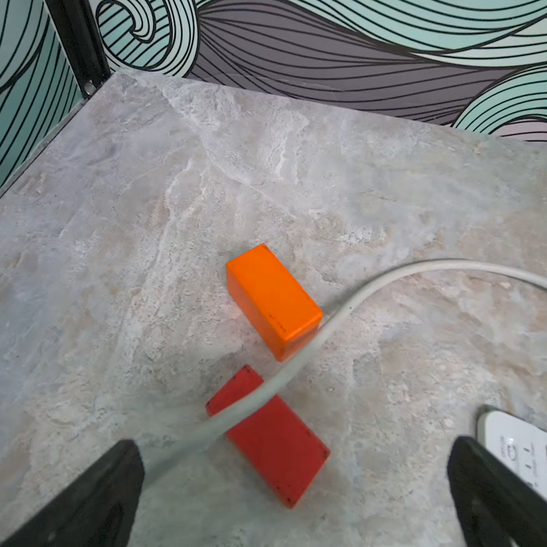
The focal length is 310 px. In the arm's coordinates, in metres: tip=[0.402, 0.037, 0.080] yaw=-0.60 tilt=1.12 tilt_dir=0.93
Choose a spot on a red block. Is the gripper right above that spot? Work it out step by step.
Red block: pixel (279, 466)
Where the gripper would land: (281, 478)
Error right in the picture ~ -0.001 m
Error up in the picture ~ 0.005 m
Picture right, in the arm's axes = (cos(yaw), sin(yaw)) = (cos(-0.60), sin(-0.60)) = (0.825, -0.565)
Picture up, in the arm's axes = (-sin(yaw), cos(yaw)) = (0.565, 0.825)
Move = error right * picture right + error up * picture up = -0.001 * (0.825, -0.565) + 0.005 * (0.565, 0.825) = (0.002, 0.005) m
New position = tip + move = (0.402, 0.037) + (0.002, 0.005) = (0.404, 0.042) m
Length of the move = sqrt(0.002**2 + 0.005**2) = 0.005 m
Lined up (within 0.02 m)? 0.005 < 0.02, so yes
